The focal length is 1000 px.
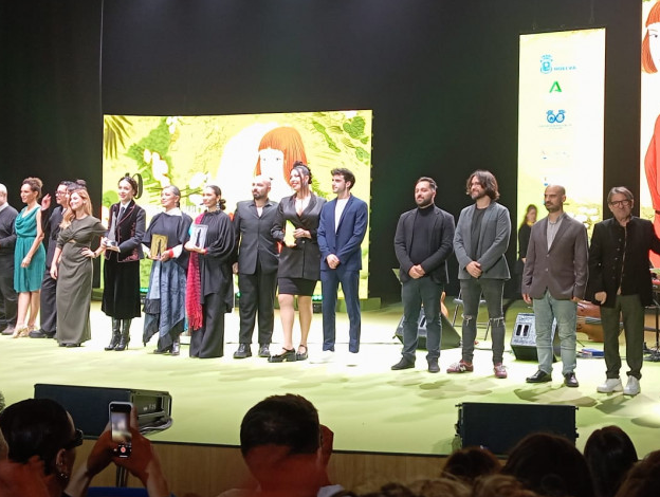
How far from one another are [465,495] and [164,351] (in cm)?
847

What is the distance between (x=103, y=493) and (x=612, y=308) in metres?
4.39

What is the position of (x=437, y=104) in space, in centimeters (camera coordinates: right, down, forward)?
(139, -186, 1278)

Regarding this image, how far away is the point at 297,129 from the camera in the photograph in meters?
13.3

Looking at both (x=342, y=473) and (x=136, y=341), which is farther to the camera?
(x=136, y=341)

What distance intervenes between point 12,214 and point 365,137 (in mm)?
4760

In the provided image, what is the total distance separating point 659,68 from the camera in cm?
1102

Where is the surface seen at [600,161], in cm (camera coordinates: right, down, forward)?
(311, -100, 1132)

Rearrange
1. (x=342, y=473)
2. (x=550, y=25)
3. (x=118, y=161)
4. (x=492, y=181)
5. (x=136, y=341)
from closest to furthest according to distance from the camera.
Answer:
(x=342, y=473) < (x=492, y=181) < (x=136, y=341) < (x=550, y=25) < (x=118, y=161)

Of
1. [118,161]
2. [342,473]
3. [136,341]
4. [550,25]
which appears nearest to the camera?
[342,473]

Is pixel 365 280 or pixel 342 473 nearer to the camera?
pixel 342 473

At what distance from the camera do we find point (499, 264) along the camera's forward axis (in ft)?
25.2

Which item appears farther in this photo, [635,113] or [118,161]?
[118,161]

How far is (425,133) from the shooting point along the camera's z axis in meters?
12.9

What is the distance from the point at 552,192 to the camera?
710cm

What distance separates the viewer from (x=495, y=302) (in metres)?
7.69

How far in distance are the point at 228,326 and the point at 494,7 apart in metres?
5.11

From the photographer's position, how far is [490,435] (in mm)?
4704

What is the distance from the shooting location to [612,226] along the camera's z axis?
696 cm

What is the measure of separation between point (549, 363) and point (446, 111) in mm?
5923

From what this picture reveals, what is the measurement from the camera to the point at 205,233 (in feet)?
28.4

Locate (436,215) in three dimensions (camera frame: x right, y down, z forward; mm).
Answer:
(859, -269, 8010)

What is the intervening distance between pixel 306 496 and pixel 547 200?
4.96m
